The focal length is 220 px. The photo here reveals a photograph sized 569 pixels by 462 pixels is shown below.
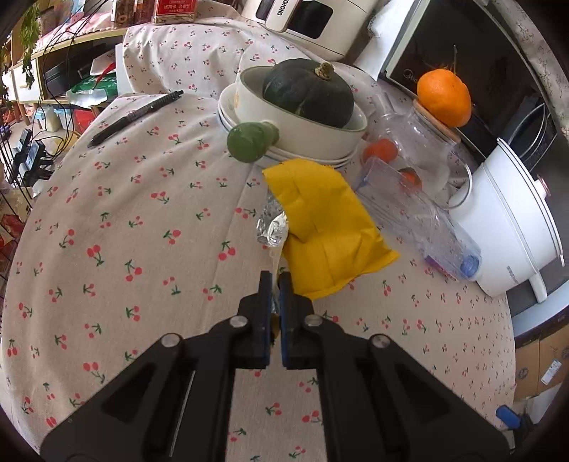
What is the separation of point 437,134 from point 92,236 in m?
0.373

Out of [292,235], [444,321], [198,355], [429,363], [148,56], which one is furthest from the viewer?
[148,56]

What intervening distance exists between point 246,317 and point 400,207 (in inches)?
7.60

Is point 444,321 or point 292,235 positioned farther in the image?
point 444,321

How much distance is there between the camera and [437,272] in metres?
0.223

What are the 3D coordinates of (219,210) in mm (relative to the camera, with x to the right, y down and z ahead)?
(-47, -11, 182)

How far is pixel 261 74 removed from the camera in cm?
21.4

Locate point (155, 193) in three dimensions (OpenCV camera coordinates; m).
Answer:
(-0.104, -0.026, 0.169)

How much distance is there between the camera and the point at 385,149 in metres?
0.251

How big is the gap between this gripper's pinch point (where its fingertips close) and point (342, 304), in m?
0.074

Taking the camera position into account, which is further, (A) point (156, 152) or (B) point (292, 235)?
(A) point (156, 152)

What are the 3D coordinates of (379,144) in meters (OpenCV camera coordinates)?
(0.139, -0.106, 0.255)

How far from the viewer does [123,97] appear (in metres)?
0.233

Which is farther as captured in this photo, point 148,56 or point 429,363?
point 148,56

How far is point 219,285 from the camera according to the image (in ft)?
0.482

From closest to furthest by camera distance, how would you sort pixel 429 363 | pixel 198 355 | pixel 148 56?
pixel 198 355 → pixel 429 363 → pixel 148 56

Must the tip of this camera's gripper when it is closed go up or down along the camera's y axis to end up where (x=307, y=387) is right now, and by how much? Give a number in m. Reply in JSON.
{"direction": "down", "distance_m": 0.081}

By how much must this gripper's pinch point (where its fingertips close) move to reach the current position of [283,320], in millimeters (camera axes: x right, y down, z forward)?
(4, 3, -51)

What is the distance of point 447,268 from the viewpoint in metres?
0.207

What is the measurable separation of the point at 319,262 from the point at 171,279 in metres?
0.100

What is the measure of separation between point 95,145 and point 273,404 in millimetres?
296

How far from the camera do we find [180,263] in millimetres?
146

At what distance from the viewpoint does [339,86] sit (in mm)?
185

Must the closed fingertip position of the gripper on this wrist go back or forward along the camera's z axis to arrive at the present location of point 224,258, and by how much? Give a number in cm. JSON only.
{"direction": "forward", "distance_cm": 2.9}

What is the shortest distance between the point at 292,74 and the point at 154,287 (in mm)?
214

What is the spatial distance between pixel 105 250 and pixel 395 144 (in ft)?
1.057

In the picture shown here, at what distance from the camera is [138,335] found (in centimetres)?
10.8
